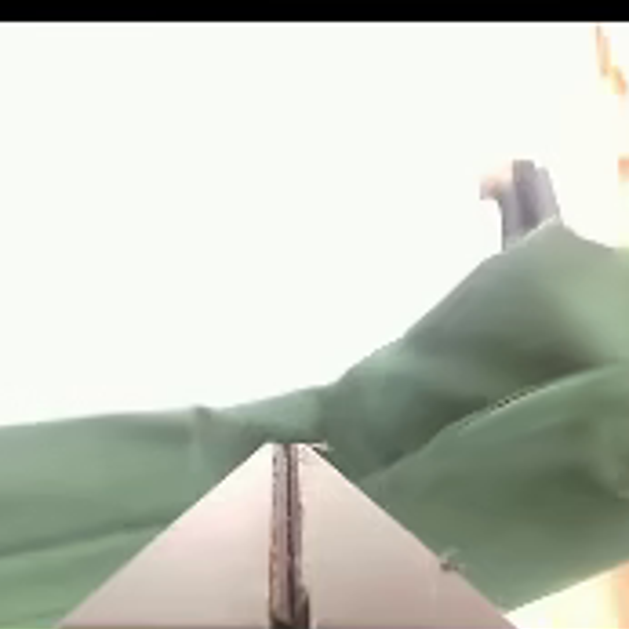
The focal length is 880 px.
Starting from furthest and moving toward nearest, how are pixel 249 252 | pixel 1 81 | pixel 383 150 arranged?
pixel 383 150, pixel 249 252, pixel 1 81

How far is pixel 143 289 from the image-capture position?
49.0cm

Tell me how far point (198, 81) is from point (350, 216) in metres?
0.20

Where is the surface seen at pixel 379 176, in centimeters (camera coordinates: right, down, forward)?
(5.8, -12.2, 77.8)

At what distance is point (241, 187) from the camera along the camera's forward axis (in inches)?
23.31

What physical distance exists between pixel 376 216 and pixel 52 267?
0.38 m

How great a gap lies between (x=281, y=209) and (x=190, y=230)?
112mm

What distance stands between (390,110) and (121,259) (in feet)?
1.37

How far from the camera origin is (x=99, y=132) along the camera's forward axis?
19.04 inches

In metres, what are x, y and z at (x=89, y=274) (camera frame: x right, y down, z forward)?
(-0.118, -0.021, 0.457)

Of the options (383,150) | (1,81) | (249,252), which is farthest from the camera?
(383,150)

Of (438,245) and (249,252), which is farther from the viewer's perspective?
(438,245)

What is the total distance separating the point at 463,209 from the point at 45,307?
0.59 metres

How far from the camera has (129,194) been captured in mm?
494

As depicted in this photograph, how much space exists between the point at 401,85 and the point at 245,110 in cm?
29.0

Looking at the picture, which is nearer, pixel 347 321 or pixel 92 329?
pixel 92 329

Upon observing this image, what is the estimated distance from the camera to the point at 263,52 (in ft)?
2.11

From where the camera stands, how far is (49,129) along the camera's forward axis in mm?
452

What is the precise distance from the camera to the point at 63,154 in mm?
457

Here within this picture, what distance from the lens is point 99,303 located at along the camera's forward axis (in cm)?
45.9

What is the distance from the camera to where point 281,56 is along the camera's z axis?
0.67m

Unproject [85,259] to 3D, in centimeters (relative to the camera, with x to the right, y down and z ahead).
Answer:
(-12.0, -2.9, 45.6)
